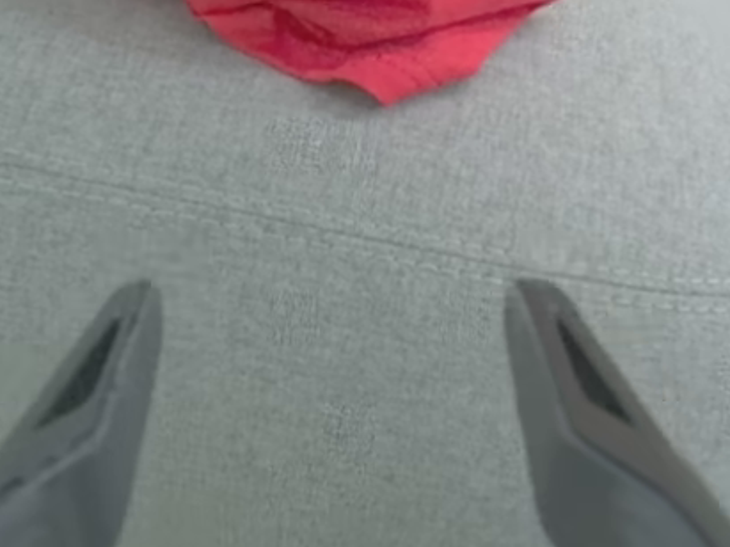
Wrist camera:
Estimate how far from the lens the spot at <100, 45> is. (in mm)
269 mm from the camera.
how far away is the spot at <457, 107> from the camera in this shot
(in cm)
I'd say 27.8 cm.
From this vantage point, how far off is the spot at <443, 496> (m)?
Maybe 0.264 m.
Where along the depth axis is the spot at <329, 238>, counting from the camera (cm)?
Estimated at 25.5 cm.
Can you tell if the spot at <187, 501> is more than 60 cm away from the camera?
no
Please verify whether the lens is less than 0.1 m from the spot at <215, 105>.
no
